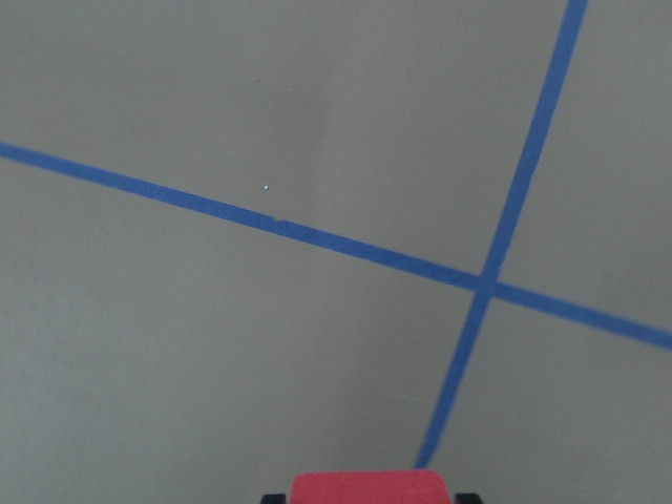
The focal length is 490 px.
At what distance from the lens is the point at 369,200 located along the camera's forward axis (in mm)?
286

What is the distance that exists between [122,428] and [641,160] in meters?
0.364

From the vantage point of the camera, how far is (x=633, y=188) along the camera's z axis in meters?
0.266

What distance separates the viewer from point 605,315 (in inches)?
10.94

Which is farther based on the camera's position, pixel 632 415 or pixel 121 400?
pixel 121 400

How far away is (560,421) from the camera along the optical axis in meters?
0.291

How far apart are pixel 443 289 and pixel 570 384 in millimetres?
93

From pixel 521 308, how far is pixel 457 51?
0.149m

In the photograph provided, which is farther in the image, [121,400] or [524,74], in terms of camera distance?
[121,400]

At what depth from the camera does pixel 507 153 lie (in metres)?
0.272

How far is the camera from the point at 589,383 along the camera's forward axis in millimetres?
285

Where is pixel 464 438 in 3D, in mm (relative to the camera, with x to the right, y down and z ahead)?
(79, 114, 301)

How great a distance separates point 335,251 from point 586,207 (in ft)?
0.470

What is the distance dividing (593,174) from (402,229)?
0.355ft

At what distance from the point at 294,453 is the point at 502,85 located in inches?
10.15

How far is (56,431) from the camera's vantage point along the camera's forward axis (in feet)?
1.134

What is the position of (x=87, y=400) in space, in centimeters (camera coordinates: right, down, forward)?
(-17.2, 10.2, 33.7)

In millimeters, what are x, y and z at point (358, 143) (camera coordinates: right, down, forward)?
(13, -64, 282)

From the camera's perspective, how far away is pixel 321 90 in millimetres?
281

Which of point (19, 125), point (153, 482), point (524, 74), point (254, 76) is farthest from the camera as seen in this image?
point (153, 482)

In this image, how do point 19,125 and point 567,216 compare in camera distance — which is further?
point 19,125

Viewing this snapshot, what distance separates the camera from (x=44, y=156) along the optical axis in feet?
1.022

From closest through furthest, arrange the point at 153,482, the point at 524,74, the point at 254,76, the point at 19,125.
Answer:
the point at 524,74 < the point at 254,76 < the point at 19,125 < the point at 153,482
